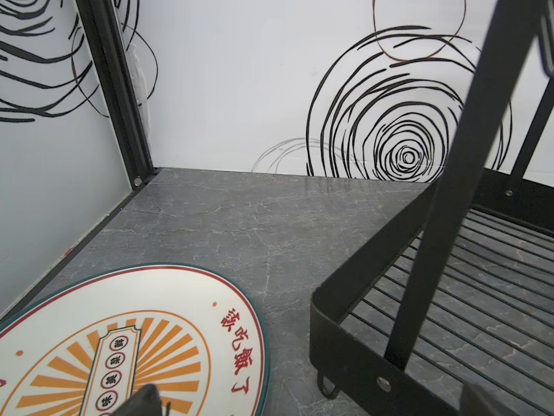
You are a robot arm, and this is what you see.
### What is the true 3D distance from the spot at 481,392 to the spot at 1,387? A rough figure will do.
28 cm.

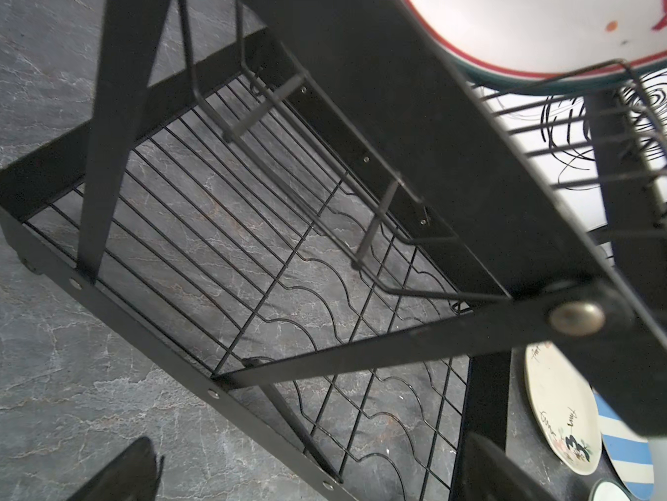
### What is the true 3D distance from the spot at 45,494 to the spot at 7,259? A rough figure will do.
13 cm.

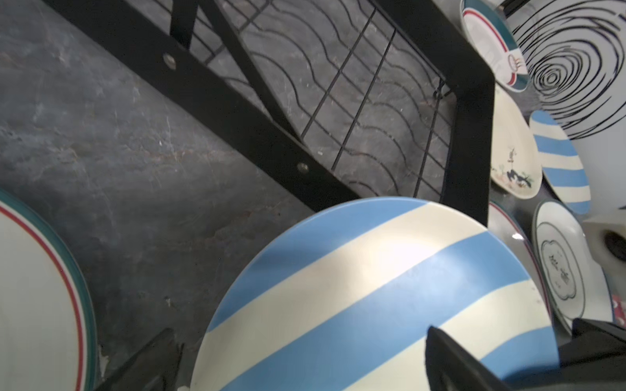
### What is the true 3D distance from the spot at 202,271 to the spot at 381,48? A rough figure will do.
30 cm.

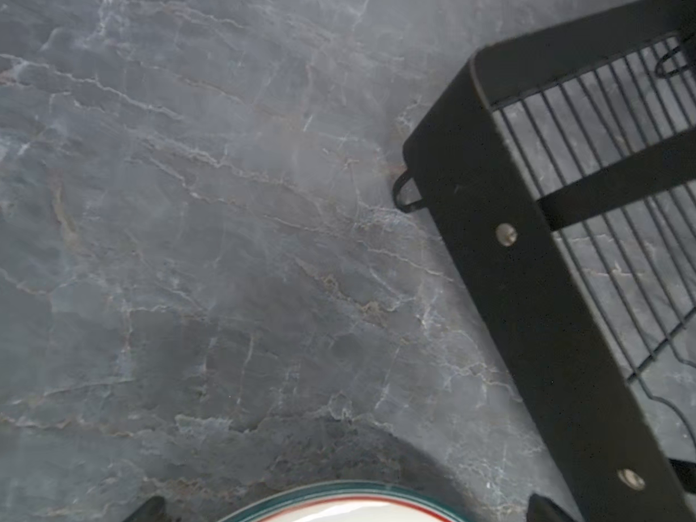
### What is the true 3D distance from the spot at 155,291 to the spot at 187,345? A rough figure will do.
2 cm.

